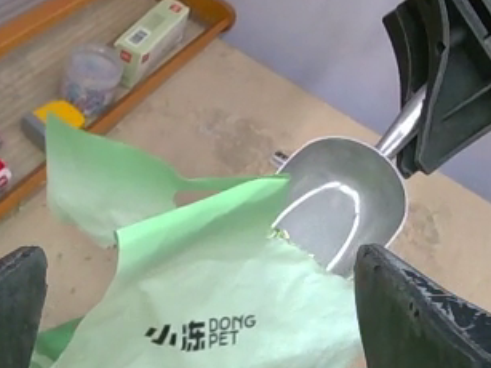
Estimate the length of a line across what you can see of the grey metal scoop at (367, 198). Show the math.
Real size: about 7.2 cm
Opposite edges: (340, 137), (387, 242)
Size in pixels = sqrt((387 - 340)^2 + (242 - 137)^2) = 115 px
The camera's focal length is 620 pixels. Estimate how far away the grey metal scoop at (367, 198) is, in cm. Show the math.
Depth = focal length * real size / size in pixels = 620 * 7.2 / 115 = 38.8 cm
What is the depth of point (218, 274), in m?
0.295
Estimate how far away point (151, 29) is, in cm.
70.1
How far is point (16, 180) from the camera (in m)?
0.584
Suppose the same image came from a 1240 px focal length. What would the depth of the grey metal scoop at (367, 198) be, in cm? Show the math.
Depth = focal length * real size / size in pixels = 1240 * 7.2 / 115 = 77.6 cm
